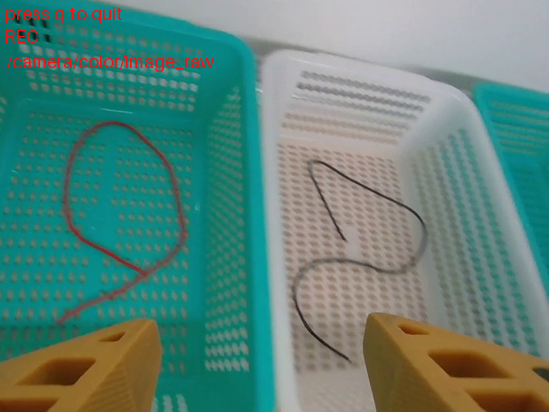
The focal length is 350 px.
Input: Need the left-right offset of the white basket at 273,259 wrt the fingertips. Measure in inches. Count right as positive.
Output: 0.4
